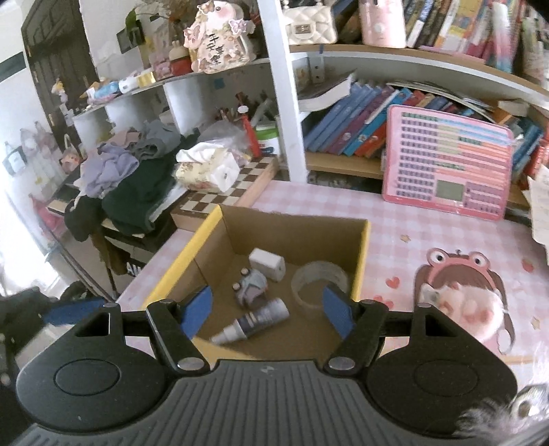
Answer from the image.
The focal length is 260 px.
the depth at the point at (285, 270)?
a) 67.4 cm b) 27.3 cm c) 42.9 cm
c

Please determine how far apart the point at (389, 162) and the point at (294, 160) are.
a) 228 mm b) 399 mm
a

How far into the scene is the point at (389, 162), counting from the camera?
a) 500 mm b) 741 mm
a

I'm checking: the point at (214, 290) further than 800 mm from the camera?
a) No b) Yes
a

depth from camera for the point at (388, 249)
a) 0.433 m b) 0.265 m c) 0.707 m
a

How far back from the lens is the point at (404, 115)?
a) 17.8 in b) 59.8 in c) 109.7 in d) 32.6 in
a

